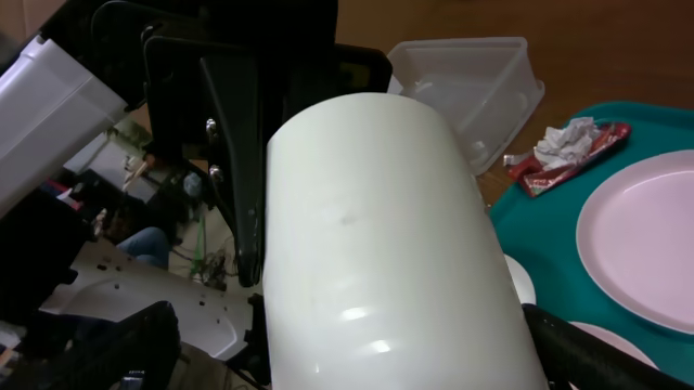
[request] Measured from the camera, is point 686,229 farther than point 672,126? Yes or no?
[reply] no
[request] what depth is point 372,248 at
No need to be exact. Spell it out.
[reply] seventy-four millimetres
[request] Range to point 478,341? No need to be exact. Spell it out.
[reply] sixty-seven millimetres
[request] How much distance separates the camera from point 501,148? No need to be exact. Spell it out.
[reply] five hundred thirty-two millimetres
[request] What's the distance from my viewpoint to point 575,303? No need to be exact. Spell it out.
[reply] three hundred fifty-nine millimetres
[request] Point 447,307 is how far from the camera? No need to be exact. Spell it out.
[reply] sixty-nine millimetres
